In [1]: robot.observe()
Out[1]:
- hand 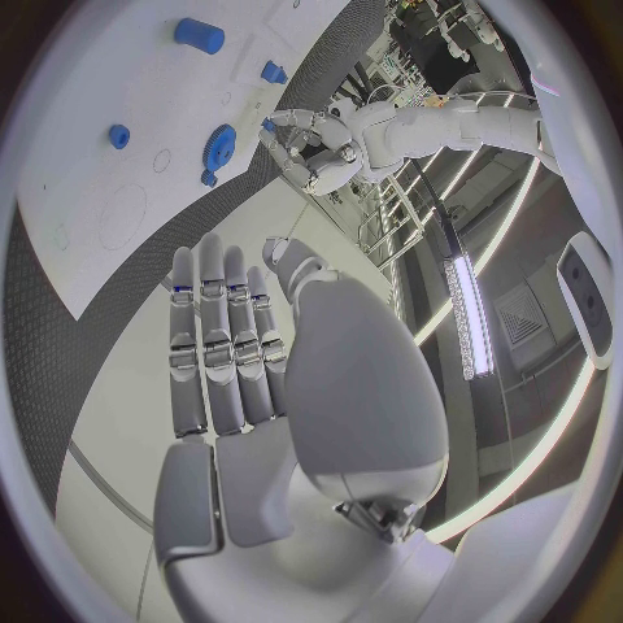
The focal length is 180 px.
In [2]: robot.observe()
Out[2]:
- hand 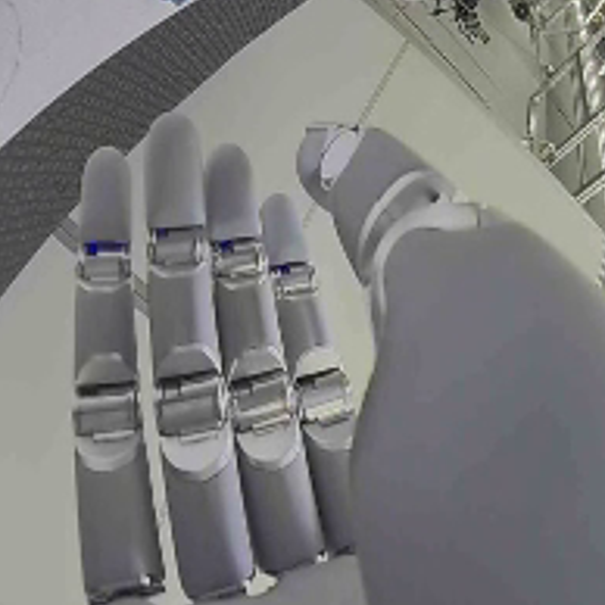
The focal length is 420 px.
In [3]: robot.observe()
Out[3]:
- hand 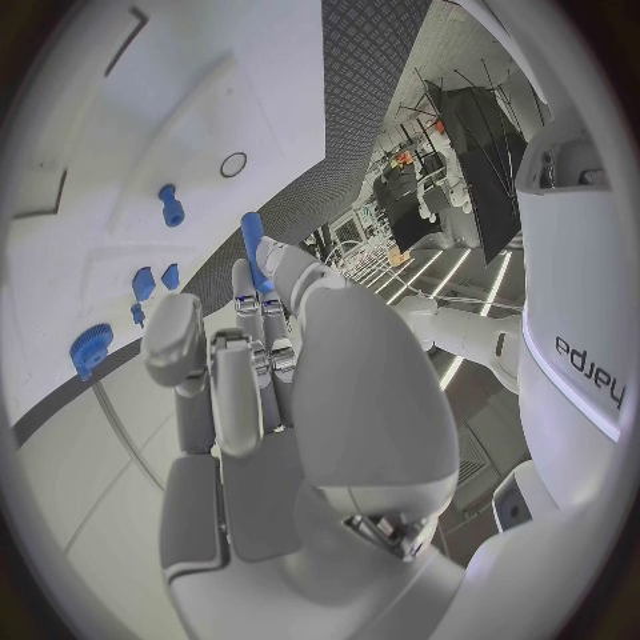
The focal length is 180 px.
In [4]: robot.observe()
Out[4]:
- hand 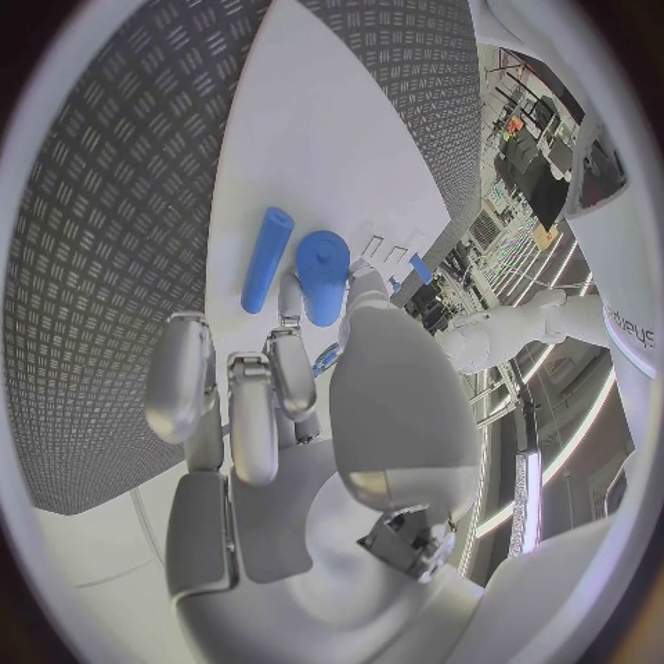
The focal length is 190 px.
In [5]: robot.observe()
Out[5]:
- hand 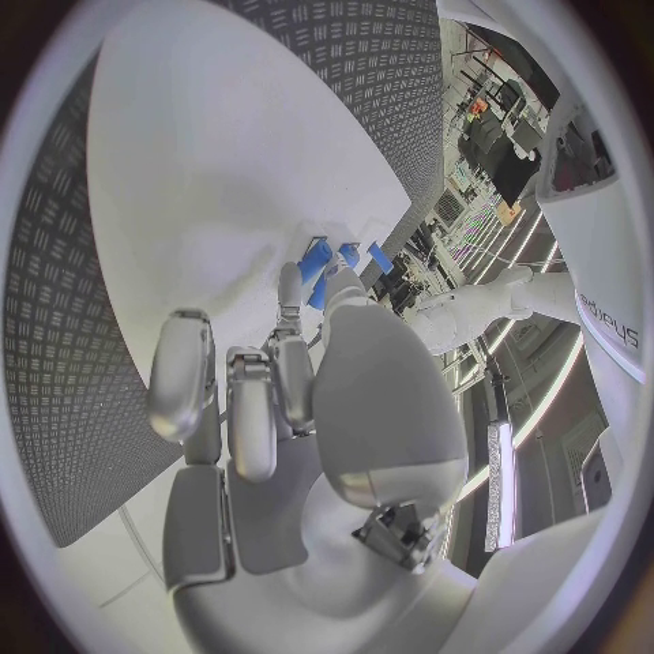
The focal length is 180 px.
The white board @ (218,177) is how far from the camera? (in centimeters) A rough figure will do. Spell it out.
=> Six centimetres
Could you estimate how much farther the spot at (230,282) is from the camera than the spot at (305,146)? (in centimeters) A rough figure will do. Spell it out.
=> Three centimetres
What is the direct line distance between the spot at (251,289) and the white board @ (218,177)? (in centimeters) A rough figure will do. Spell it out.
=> Eight centimetres
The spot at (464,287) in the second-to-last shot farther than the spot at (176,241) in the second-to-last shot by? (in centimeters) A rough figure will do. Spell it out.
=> Sixty-one centimetres
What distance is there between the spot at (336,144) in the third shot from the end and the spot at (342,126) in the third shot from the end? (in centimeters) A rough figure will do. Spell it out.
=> Three centimetres
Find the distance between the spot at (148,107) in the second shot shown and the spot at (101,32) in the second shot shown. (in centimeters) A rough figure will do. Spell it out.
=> Fourteen centimetres
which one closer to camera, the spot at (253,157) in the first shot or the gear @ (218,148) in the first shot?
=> The gear @ (218,148) in the first shot
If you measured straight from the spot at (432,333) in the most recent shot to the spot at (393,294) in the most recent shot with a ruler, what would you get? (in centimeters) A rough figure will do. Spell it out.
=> One hundred fifty-nine centimetres
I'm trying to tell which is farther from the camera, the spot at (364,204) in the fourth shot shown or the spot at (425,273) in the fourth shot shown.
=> The spot at (425,273) in the fourth shot shown
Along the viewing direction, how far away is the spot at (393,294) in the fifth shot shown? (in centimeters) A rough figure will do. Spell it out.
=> One hundred eighty-three centimetres
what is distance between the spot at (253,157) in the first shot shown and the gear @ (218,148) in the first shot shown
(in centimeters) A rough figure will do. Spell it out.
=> Eighteen centimetres
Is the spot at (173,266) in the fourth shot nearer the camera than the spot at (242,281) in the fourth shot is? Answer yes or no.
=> Yes
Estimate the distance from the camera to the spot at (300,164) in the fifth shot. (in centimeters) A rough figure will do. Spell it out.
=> Eight centimetres
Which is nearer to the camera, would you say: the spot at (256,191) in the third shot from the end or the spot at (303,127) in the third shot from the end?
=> The spot at (303,127) in the third shot from the end
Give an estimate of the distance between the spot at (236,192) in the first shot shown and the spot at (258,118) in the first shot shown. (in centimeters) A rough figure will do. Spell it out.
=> Nineteen centimetres
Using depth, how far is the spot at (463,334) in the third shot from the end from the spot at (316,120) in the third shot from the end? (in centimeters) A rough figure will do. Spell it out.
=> Forty-two centimetres
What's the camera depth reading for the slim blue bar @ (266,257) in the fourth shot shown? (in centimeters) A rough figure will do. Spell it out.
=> Eight centimetres
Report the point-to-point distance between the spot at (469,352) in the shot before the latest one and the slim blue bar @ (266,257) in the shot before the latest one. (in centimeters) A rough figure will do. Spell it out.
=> Forty-four centimetres
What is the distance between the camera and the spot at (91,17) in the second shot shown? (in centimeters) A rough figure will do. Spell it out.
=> Twenty-one centimetres
